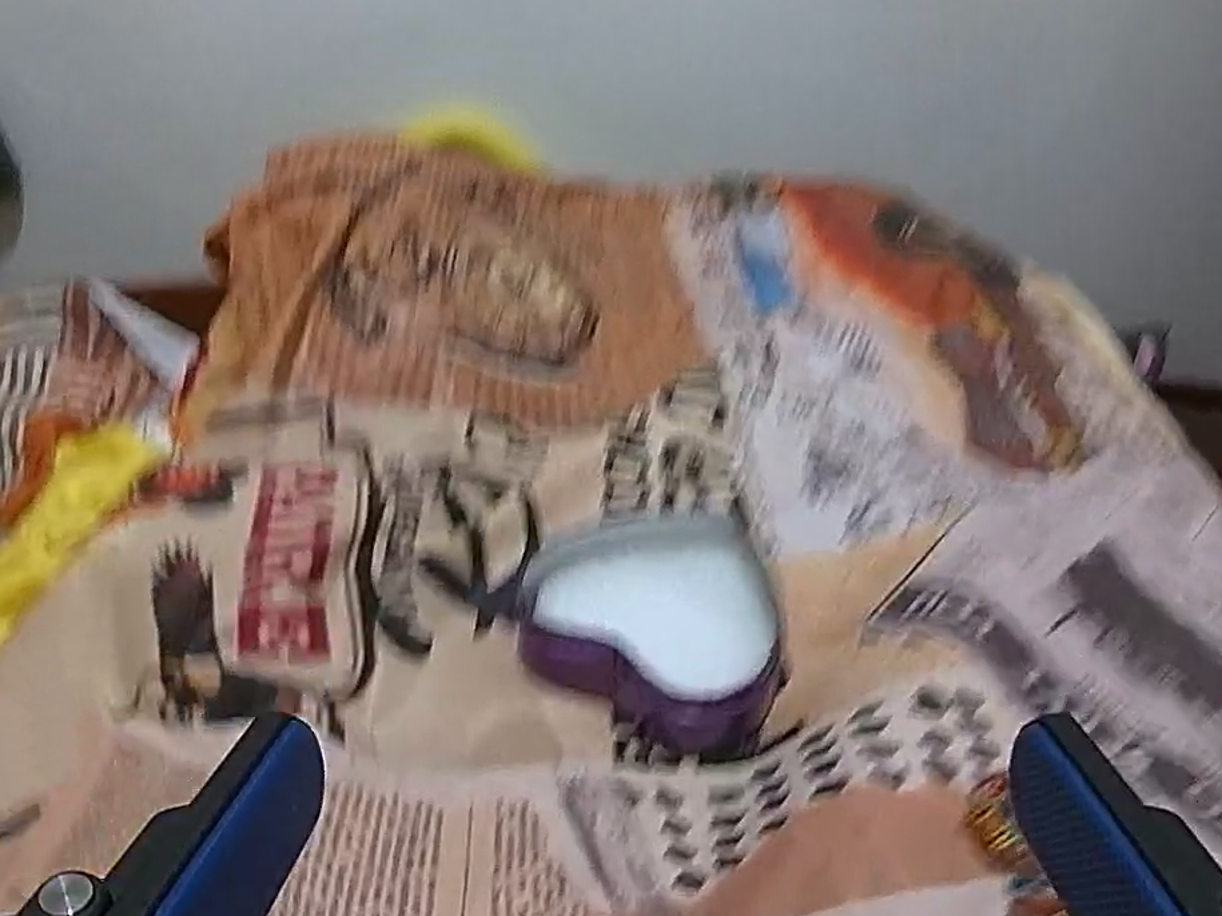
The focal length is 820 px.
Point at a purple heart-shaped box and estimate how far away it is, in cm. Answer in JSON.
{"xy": [657, 630], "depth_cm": 29.4}
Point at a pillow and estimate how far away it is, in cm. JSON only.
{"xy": [424, 283], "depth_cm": 55.5}
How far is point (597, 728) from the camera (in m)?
0.28
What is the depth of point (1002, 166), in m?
1.48
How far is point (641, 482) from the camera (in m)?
0.39
